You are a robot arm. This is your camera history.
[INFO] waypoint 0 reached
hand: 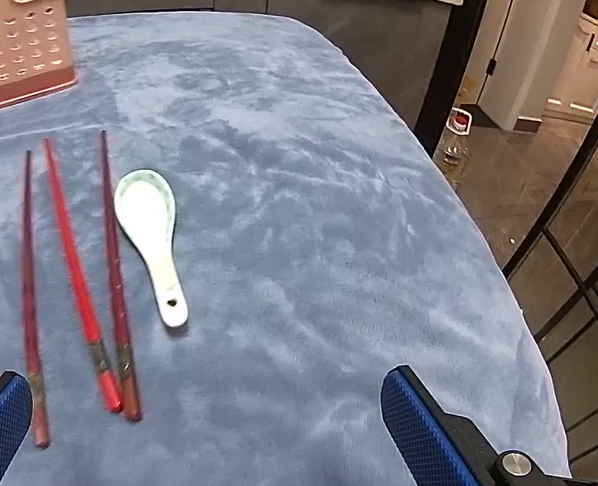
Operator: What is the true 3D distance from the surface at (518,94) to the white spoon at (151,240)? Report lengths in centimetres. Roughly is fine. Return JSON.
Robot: {"value_cm": 244}
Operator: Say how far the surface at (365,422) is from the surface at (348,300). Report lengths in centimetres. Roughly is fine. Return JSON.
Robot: {"value_cm": 8}
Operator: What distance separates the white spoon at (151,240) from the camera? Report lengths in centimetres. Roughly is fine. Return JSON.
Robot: {"value_cm": 25}
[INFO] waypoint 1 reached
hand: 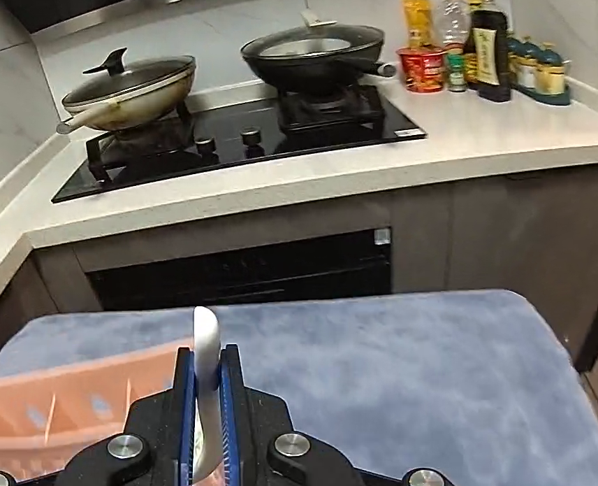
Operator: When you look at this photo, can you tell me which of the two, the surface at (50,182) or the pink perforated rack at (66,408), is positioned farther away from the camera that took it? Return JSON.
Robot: {"value": "surface at (50,182)"}
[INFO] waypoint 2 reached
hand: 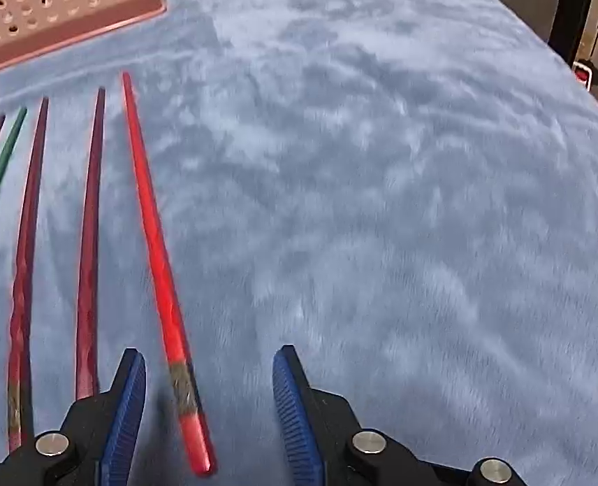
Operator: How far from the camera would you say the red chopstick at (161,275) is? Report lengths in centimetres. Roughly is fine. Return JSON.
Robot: {"value_cm": 16}
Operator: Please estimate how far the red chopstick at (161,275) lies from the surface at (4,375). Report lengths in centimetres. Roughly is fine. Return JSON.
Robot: {"value_cm": 8}
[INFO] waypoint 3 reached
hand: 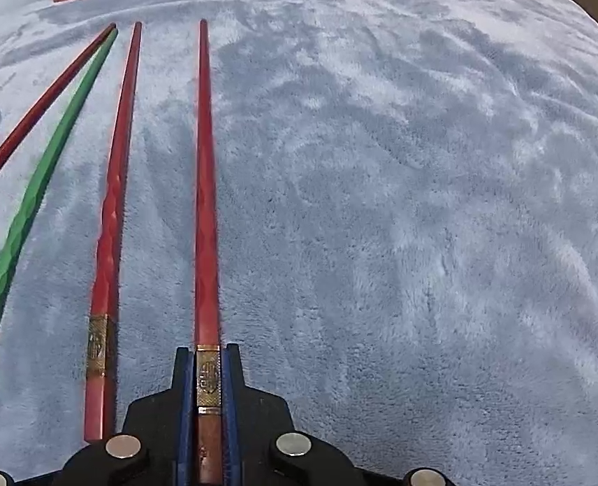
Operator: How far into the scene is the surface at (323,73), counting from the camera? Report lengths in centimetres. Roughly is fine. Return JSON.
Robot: {"value_cm": 20}
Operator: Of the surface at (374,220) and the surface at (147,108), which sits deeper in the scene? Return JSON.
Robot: {"value": "surface at (147,108)"}
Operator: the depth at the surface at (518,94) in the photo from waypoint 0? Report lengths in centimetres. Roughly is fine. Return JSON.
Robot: {"value_cm": 212}
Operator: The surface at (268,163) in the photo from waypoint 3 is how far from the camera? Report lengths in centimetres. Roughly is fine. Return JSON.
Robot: {"value_cm": 17}
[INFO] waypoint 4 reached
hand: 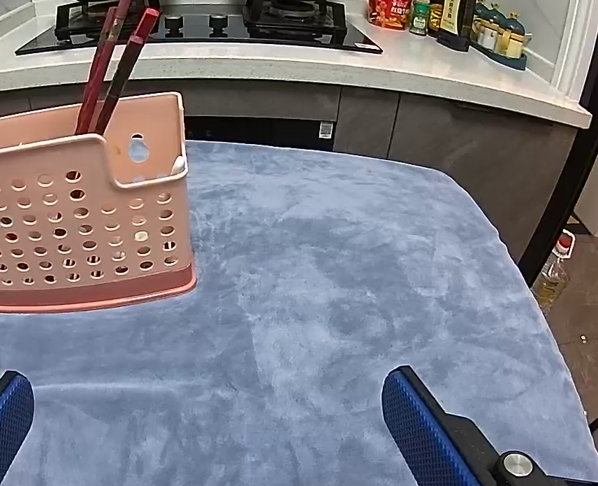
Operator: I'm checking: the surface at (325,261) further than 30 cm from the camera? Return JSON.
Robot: {"value": true}
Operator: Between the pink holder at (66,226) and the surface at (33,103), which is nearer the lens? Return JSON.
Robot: {"value": "pink holder at (66,226)"}
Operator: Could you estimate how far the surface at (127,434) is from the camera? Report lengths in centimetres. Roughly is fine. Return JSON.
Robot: {"value_cm": 23}
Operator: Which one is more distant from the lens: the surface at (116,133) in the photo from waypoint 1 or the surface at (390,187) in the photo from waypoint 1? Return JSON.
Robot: {"value": "surface at (116,133) in the photo from waypoint 1"}
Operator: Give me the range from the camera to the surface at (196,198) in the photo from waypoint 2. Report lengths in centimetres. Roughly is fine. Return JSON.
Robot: {"value_cm": 19}
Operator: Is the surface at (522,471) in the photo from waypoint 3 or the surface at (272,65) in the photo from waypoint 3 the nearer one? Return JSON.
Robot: {"value": "surface at (522,471) in the photo from waypoint 3"}
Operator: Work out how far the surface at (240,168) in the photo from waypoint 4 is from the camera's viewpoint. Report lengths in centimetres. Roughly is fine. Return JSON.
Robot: {"value_cm": 50}
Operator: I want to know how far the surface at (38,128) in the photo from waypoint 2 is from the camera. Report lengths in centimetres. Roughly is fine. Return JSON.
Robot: {"value_cm": 23}
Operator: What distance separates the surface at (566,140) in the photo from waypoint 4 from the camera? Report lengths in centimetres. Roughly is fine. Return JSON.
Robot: {"value_cm": 91}
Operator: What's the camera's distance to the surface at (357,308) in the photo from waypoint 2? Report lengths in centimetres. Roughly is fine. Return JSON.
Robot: {"value_cm": 16}
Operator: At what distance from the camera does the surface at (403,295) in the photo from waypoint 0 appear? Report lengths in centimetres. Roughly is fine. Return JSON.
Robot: {"value_cm": 27}
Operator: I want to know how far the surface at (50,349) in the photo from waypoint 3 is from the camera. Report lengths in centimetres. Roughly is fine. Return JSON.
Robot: {"value_cm": 12}
